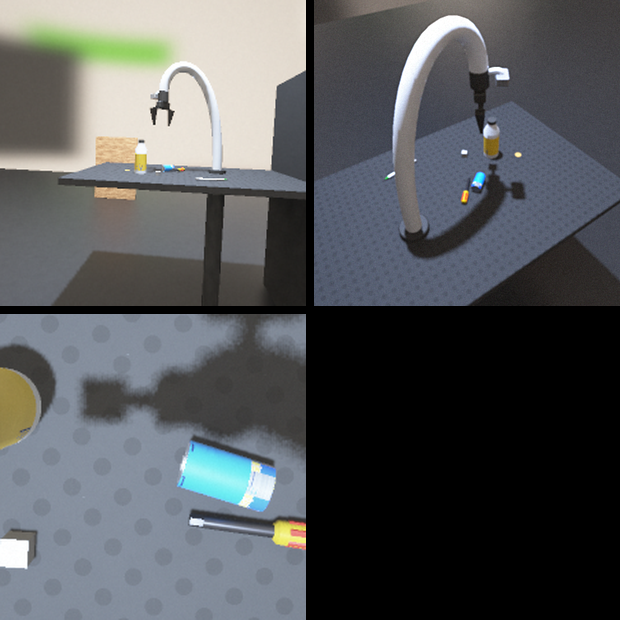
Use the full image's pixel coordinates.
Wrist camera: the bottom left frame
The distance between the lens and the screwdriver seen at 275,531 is 36.2 cm.
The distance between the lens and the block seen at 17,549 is 36.4 cm.
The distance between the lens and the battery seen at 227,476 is 33.8 cm.
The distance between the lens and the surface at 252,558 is 38.1 cm.
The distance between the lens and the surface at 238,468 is 34.0 cm.
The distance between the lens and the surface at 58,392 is 36.4 cm.
